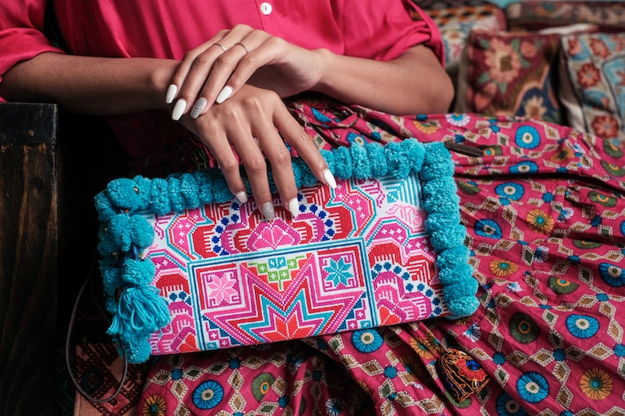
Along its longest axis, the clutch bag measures 310 mm.
